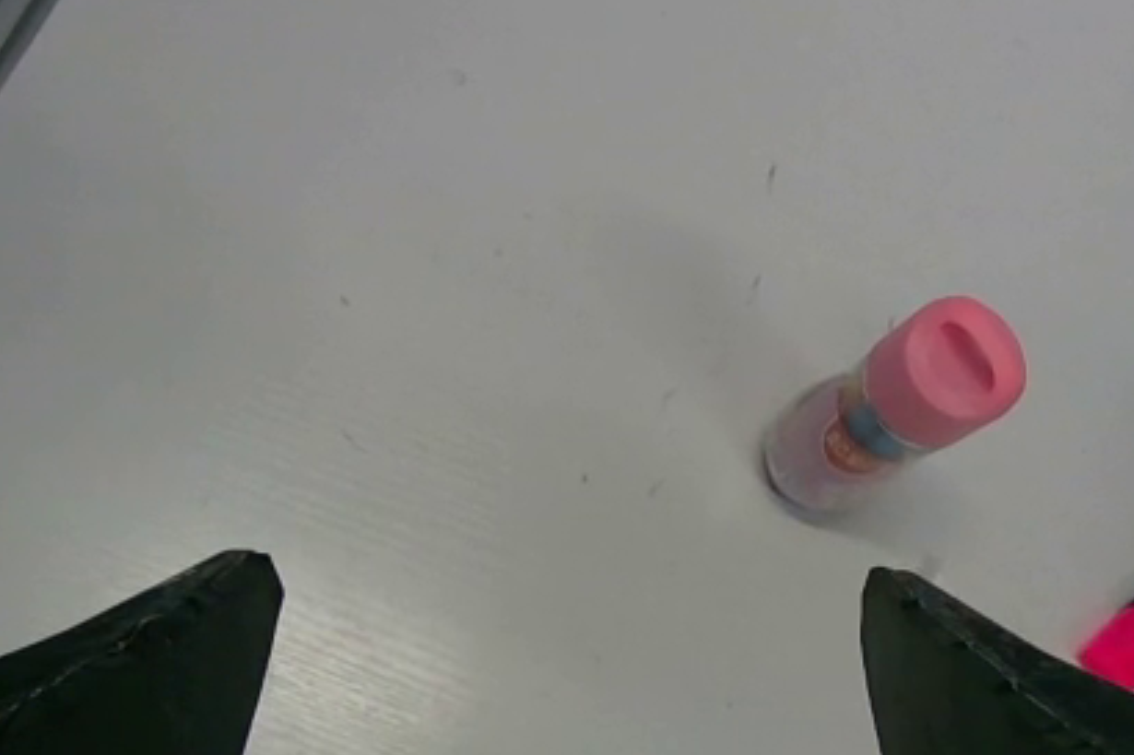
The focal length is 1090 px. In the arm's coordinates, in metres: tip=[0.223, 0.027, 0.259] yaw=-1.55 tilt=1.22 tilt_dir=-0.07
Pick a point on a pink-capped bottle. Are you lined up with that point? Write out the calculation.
Pink-capped bottle: at (897, 399)
Where the gripper would land if lowered vertically: (409, 735)
Error right in the picture ≈ 0.132 m
Error up in the picture ≈ 0.095 m
Picture right, in the arm's axes = (cos(yaw), sin(yaw)) = (cos(-1.55), sin(-1.55)) = (0.021, -1.000)
Picture up, in the arm's axes = (-sin(yaw), cos(yaw)) = (1.000, 0.021)
Move = error right × picture right + error up × picture up = 0.132 × (0.021, -1.000) + 0.095 × (1.000, 0.021) = (0.098, -0.130) m
Goal = tip + move = (0.223, 0.027) + (0.098, -0.130) = (0.321, -0.103) m
Distance to move = √(0.098² + (-0.130)²) = 0.163 m
Lined up (within 0.02 m)? 0.163 ≥ 0.02, so no
